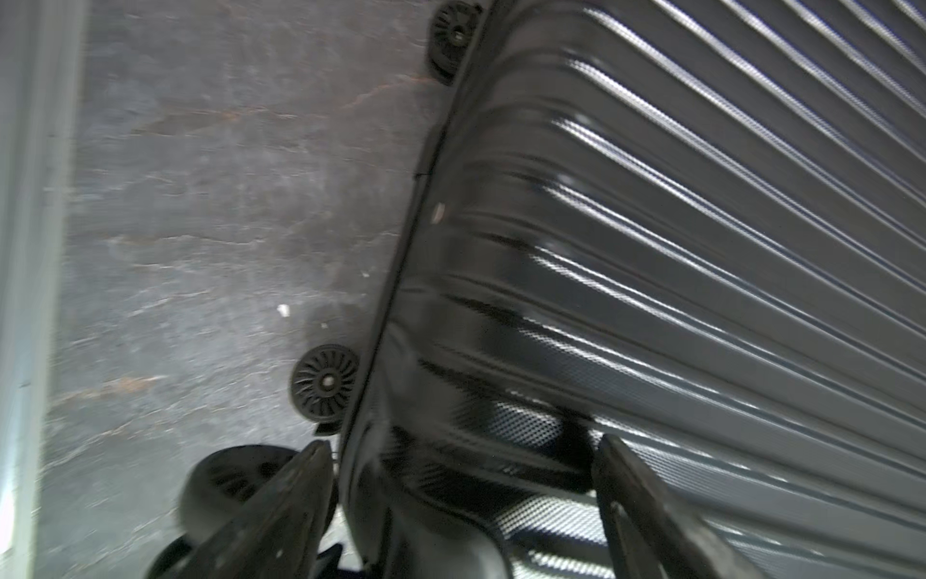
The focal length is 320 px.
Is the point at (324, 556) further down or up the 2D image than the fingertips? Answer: Down
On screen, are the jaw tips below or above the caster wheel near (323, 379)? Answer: Below
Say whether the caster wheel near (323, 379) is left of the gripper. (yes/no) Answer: Yes
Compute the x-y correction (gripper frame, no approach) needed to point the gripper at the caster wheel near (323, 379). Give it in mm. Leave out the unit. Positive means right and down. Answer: (-114, 100)
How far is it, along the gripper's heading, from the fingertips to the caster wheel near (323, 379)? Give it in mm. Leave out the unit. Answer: 142
